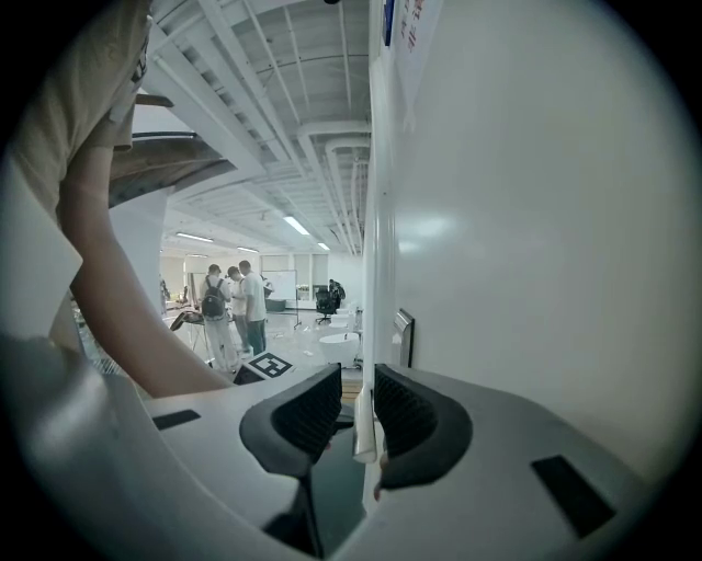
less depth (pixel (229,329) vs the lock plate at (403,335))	The lock plate at (403,335)
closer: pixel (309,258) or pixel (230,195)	Pixel (230,195)
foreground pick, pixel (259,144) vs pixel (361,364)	Pixel (259,144)
